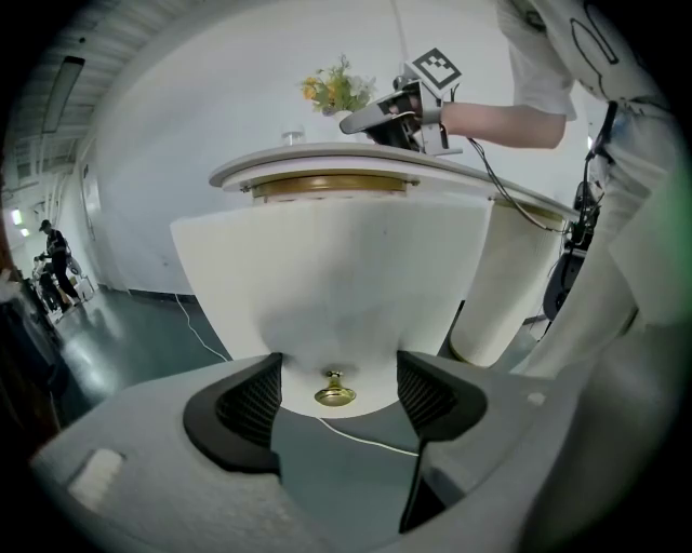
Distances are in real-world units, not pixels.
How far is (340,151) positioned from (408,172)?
0.100 m

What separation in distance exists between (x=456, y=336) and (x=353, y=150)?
3.058ft

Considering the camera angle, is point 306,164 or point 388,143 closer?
point 306,164

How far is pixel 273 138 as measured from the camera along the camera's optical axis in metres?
0.607

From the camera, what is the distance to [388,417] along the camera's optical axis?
532mm

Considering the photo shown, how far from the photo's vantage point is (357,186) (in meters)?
0.236

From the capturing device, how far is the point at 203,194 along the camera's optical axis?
71.3 centimetres

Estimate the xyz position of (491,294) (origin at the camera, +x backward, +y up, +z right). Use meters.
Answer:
(-0.535, -0.083, 0.603)

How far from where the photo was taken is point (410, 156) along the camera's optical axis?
0.168 meters

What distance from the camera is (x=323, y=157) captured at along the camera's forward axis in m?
0.169

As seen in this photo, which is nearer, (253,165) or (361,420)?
(253,165)

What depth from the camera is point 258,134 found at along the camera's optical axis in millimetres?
593

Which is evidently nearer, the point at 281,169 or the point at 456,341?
the point at 281,169

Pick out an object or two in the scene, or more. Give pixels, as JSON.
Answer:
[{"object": "brass knob", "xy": [333, 394]}]

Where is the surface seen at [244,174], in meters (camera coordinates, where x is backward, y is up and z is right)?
(-0.182, 0.136, -0.135)

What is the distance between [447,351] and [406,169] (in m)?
0.911

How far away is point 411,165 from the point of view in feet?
0.630

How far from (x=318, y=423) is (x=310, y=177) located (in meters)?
0.819
